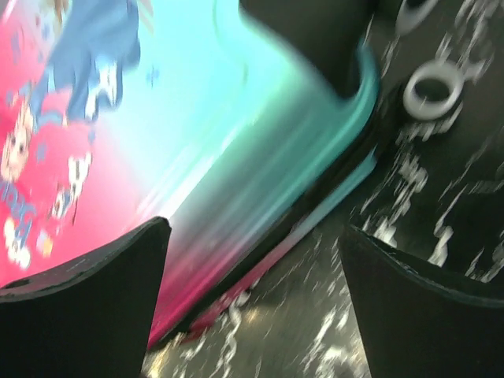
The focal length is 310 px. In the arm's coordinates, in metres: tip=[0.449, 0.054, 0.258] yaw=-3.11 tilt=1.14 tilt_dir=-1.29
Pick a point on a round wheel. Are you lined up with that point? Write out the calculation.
Round wheel: at (433, 90)
Going straight down, the gripper lands at: (255, 233)
Offset right in the image ≈ 0.097 m
Offset up in the image ≈ 0.145 m
Image right, in the arm's axes = (cos(yaw), sin(yaw)) = (cos(-3.11), sin(-3.11)) = (-1.000, -0.032)
Image up, in the arm's axes = (-sin(yaw), cos(yaw)) = (0.032, -1.000)
Move = offset right × image right + offset up × image up = 0.097 × (-1.000, -0.032) + 0.145 × (0.032, -1.000) = (-0.092, -0.148) m
Target = tip + move = (0.449, 0.054) + (-0.092, -0.148) = (0.357, -0.094) m
Distance to move = √((-0.092)² + (-0.148)²) = 0.174 m
Lined up (within 0.02 m)? 0.174 ≥ 0.02, so no
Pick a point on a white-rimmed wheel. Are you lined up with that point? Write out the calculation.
White-rimmed wheel: at (408, 13)
Going straight down, the gripper lands at: (255, 233)
Offset right in the image ≈ 0.084 m
Offset up in the image ≈ 0.262 m
Image right, in the arm's axes = (cos(yaw), sin(yaw)) = (cos(-3.11), sin(-3.11)) = (-1.000, -0.032)
Image up, in the arm's axes = (-sin(yaw), cos(yaw)) = (0.032, -1.000)
Move = offset right × image right + offset up × image up = 0.084 × (-1.000, -0.032) + 0.262 × (0.032, -1.000) = (-0.076, -0.265) m
Target = tip + move = (0.449, 0.054) + (-0.076, -0.265) = (0.373, -0.211) m
Distance to move = √((-0.076)² + (-0.265)²) = 0.276 m
Lined up (within 0.02 m)? 0.276 ≥ 0.02, so no
